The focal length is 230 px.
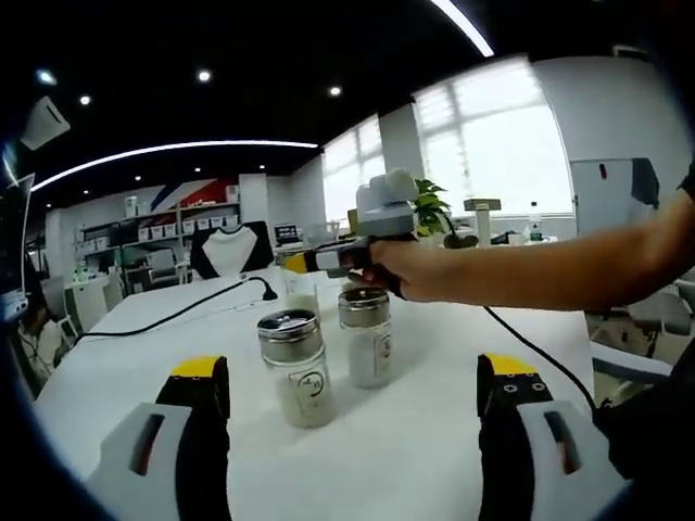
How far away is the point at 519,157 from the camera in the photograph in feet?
5.373

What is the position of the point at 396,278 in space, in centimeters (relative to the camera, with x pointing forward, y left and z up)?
(26.7, -5.0, -2.3)

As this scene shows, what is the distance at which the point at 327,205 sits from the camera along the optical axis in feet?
14.282

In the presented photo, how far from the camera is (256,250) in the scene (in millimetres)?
1113

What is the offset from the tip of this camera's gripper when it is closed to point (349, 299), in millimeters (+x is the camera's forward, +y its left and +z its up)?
(64, 2, 17)

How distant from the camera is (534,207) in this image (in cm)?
81.9

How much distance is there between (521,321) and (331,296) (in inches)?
15.25

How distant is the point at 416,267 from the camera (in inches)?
8.98

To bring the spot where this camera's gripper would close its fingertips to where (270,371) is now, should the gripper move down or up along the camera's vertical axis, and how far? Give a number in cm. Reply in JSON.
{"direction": "down", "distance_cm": 2.7}

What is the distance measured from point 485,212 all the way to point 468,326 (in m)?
0.893

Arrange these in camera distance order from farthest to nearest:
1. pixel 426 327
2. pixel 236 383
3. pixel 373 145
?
1. pixel 373 145
2. pixel 426 327
3. pixel 236 383

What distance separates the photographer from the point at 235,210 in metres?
4.525

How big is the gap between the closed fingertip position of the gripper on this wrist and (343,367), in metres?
0.124

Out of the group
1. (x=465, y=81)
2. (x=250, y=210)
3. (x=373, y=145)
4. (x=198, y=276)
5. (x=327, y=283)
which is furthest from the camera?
(x=250, y=210)

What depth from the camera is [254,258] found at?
109.9 cm

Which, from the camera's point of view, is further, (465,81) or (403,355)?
(465,81)

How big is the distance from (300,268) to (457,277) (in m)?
0.197

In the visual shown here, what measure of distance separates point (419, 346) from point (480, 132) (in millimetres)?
2533

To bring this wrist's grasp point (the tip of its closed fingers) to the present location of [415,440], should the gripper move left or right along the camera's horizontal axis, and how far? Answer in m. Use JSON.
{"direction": "right", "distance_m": 0.045}

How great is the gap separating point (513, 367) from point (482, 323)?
0.755 feet

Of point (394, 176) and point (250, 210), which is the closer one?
point (394, 176)

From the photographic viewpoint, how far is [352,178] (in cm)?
367.4

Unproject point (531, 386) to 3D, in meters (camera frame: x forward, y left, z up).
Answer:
(0.061, -0.072, -0.052)

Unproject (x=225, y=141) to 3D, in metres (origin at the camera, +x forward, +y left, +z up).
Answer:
(2.883, 2.074, 1.880)

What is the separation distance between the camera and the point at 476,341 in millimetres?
238

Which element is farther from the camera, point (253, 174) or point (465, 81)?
point (253, 174)

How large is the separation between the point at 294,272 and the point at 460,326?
0.836 feet
